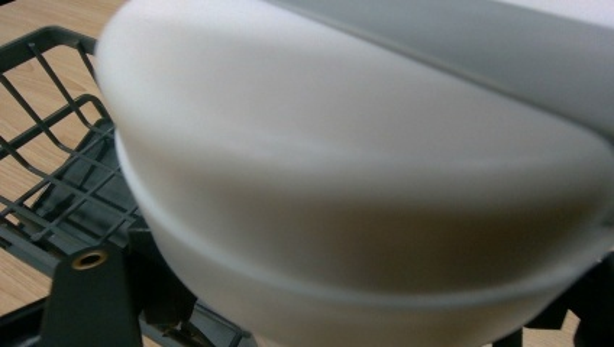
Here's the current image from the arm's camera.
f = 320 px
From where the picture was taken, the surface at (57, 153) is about 23.8 centimeters away.
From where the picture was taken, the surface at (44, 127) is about 17.3 centimeters away.
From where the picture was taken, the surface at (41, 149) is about 24.0 centimeters away.
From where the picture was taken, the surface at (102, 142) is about 19.4 centimeters away.
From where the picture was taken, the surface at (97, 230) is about 17.6 centimeters away.
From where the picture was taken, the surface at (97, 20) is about 37.7 centimeters away.
